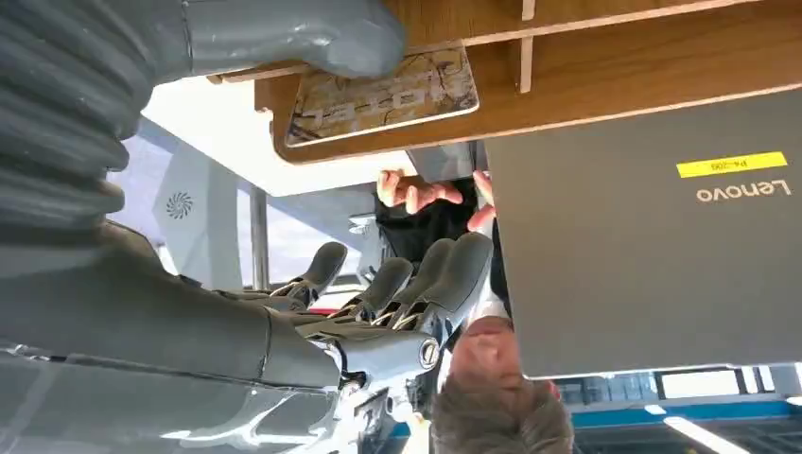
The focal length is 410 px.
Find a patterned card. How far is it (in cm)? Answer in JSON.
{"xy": [388, 93], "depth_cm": 11.9}
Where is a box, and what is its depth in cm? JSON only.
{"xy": [616, 66], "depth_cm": 14.4}
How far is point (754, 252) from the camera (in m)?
0.285
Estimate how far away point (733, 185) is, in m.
0.305
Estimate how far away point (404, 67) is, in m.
0.126
